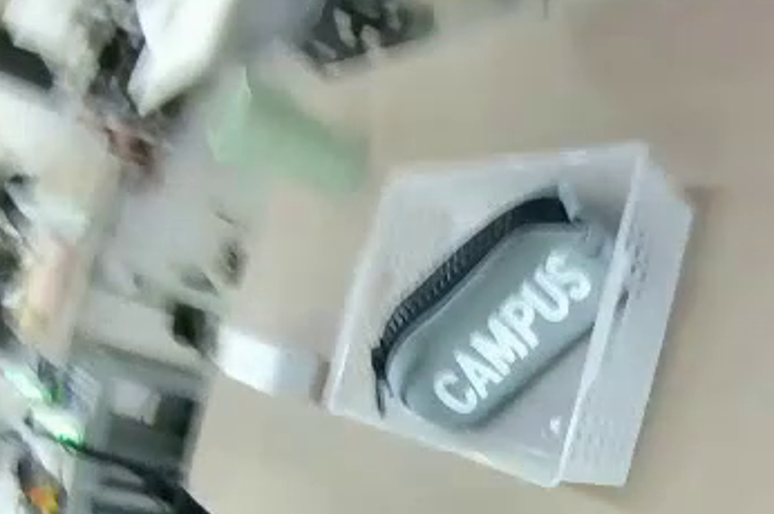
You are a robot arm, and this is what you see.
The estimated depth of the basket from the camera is 48 centimetres.
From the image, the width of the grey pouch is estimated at 11 centimetres.
